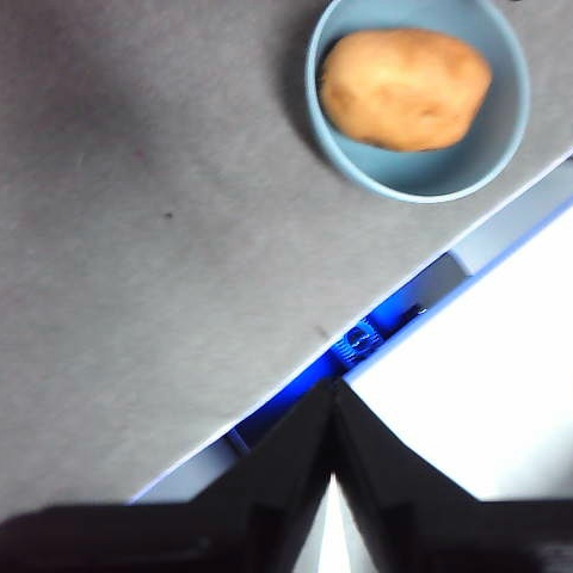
To bring the potato to the horizontal middle of the image, push it to the left.
To get the potato near (400,90) to the position of the blue bowl near (448,173), move it in camera terms 31 mm right, 36 mm down and 31 mm forward.
